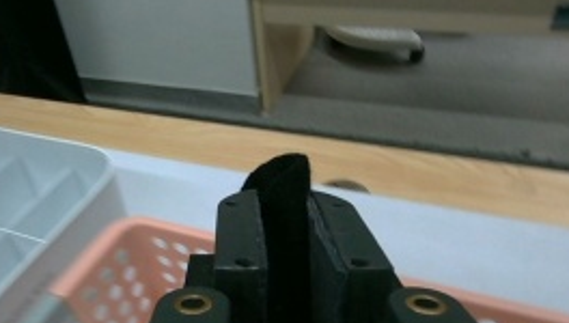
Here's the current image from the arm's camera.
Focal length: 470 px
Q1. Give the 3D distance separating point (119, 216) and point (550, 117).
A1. 1.509 metres

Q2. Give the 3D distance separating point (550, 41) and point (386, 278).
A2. 2.132 metres

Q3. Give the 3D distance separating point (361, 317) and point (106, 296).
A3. 0.219 metres

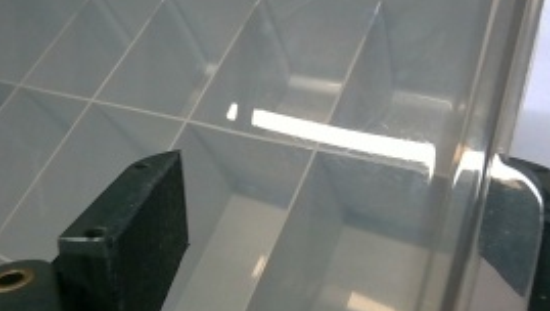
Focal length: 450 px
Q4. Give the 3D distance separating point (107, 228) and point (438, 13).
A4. 0.151 metres

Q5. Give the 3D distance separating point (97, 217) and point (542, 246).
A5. 0.076 metres

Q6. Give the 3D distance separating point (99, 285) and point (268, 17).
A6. 0.176 metres

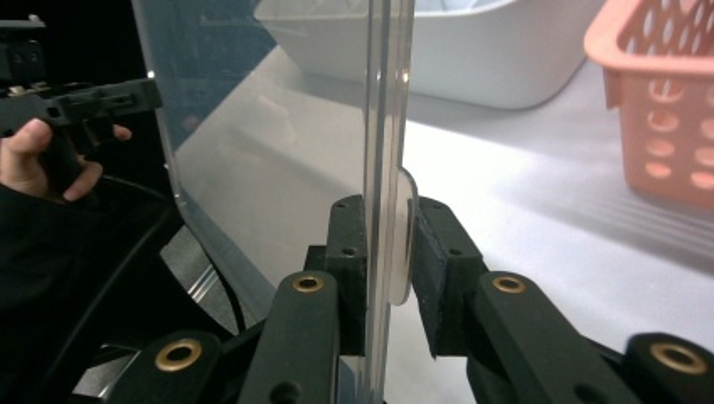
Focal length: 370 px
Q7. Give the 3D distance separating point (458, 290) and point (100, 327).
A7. 0.392 metres

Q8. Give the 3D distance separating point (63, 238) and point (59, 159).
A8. 0.071 metres

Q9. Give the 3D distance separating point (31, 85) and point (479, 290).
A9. 0.397 metres

